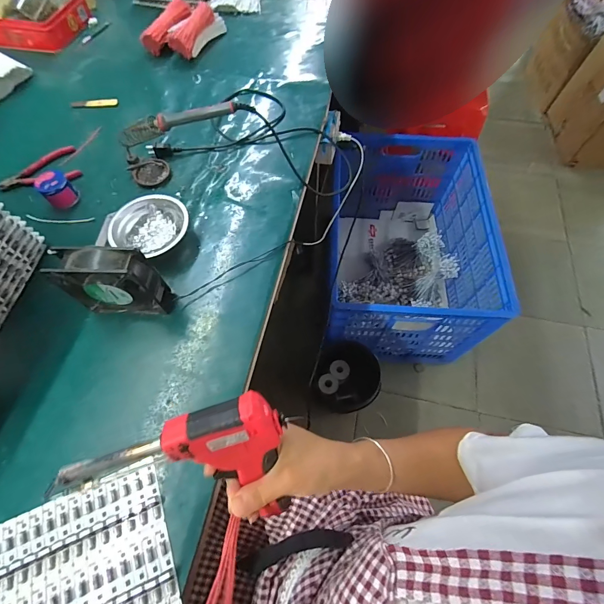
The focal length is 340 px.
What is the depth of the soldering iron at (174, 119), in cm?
58.3
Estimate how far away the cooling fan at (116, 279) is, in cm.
48.1
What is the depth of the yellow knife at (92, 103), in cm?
75.0
